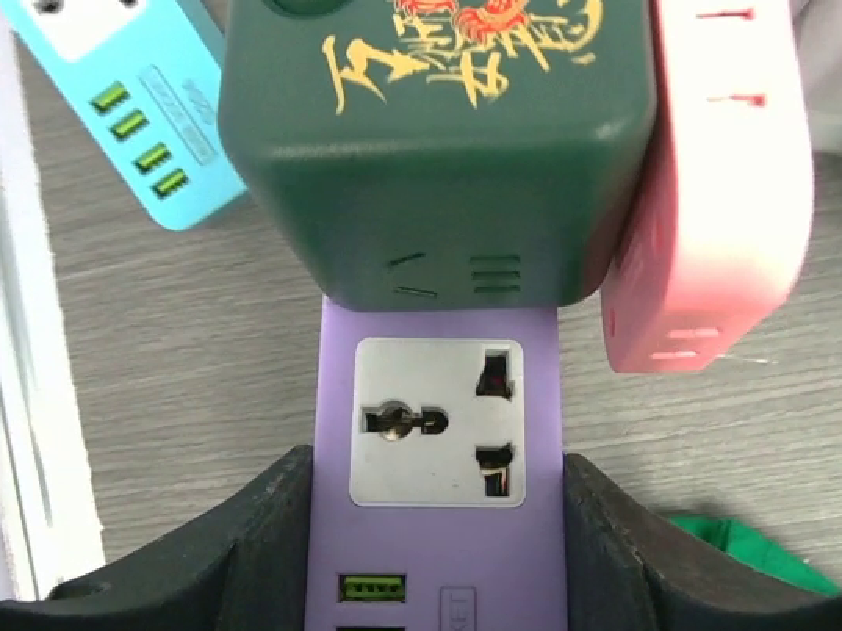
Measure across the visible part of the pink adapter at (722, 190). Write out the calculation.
True size ≈ 2.1 cm
Edge pixels: (643, 176), (812, 206)
Size in pixels = sqrt((812 - 643)^2 + (206 - 176)^2) = 172 px
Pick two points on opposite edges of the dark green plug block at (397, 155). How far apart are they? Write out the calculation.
True size ≈ 5.0 cm
Edge pixels: (229, 155), (642, 155)
Size in pixels = 642 - 229 = 413 px
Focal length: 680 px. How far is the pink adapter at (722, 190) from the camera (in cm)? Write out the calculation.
Depth = focal length * true size / size in pixels = 680 * 2.1 / 172 = 8.3 cm
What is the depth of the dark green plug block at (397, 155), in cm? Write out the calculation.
Depth = focal length * true size / size in pixels = 680 * 5.0 / 413 = 8.2 cm
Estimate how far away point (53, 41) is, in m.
0.210
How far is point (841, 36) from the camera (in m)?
0.149
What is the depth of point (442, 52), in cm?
7.9
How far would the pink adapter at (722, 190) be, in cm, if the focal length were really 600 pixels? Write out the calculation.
Depth = focal length * true size / size in pixels = 600 * 2.1 / 172 = 7.3 cm
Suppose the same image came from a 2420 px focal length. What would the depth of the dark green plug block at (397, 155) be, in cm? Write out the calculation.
Depth = focal length * true size / size in pixels = 2420 * 5.0 / 413 = 29.3 cm
